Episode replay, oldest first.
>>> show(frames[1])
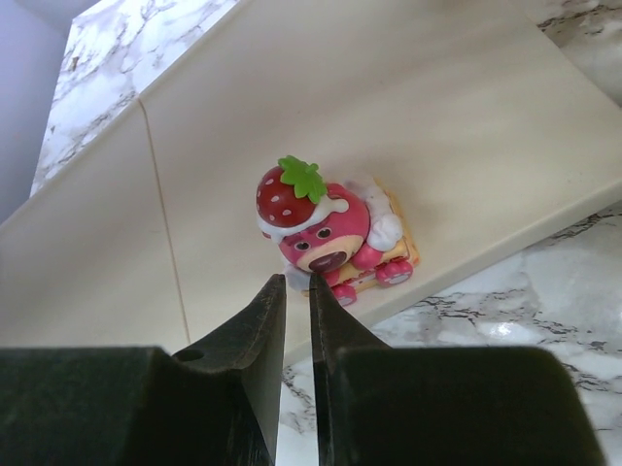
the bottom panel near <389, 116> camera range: 191 mm
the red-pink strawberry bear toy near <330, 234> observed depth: 134 mm
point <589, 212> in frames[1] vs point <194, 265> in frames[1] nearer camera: Point <589, 212> in frames[1]
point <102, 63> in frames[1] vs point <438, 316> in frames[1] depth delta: 238 mm
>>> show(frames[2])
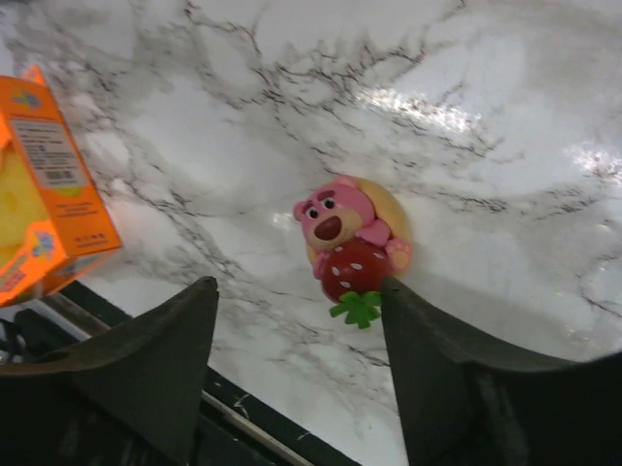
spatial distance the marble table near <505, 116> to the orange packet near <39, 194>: 273 mm
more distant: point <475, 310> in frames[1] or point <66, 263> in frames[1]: Point <66, 263> in frames[1]
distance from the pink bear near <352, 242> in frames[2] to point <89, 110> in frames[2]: 222 mm
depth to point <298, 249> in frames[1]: 137 mm
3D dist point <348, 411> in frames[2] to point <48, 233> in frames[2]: 218 mm
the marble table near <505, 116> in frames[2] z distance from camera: 174 mm
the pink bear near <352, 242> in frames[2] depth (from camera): 168 mm
